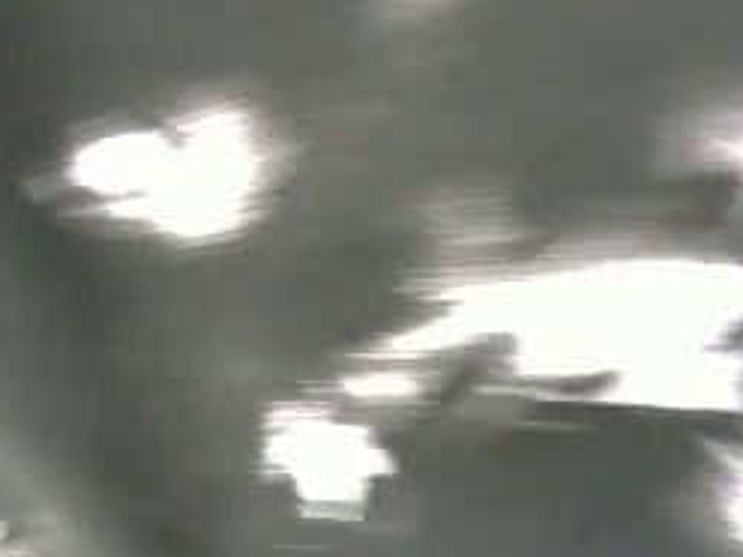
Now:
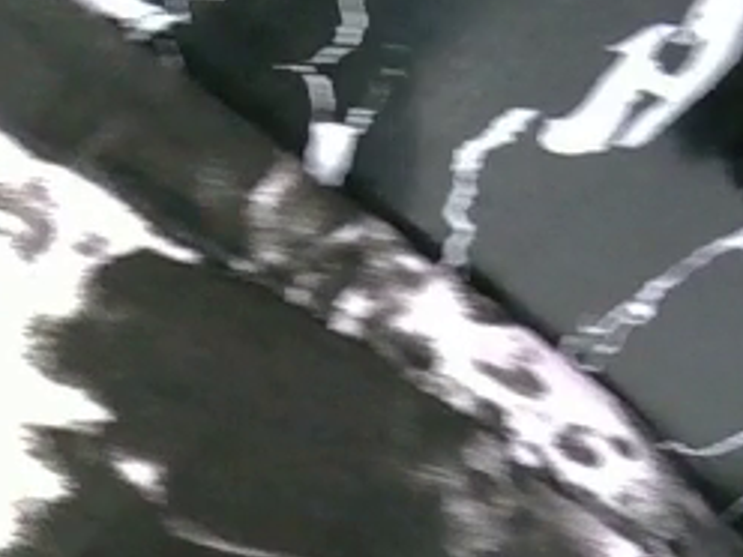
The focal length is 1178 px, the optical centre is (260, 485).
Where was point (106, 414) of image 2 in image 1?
out of view
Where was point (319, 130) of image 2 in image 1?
out of view
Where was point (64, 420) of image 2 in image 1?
out of view
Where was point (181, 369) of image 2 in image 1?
out of view
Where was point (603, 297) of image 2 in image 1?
out of view
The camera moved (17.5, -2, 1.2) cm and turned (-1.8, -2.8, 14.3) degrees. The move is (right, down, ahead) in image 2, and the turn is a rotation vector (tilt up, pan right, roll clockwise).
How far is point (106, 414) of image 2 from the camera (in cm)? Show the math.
In image 1: out of view, so can't triangulate
Estimated depth: about 15.2 cm
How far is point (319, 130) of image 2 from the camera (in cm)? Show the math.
In image 1: out of view, so can't triangulate
Estimated depth: about 17.2 cm
